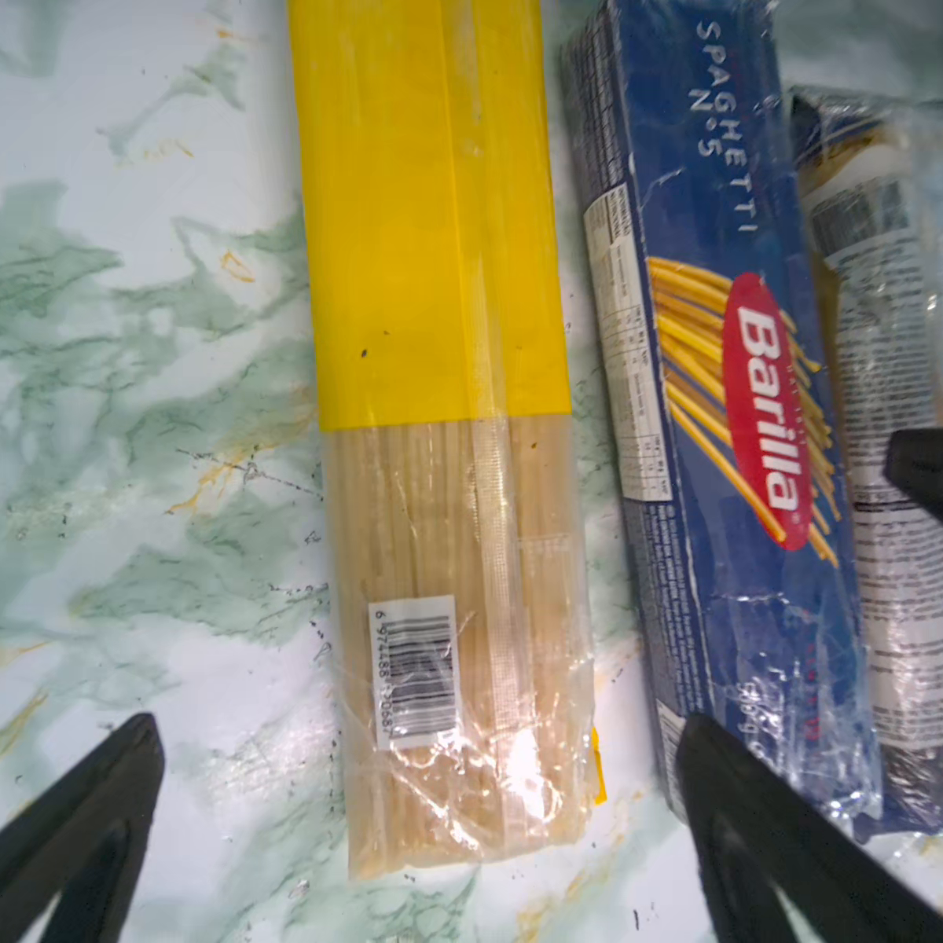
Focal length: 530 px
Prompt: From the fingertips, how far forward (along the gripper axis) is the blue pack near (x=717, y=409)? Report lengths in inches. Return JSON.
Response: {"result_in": 3.7}

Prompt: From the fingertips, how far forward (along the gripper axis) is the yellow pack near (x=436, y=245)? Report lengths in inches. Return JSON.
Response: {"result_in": 4.1}

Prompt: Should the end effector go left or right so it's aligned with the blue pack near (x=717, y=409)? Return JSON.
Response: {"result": "right"}

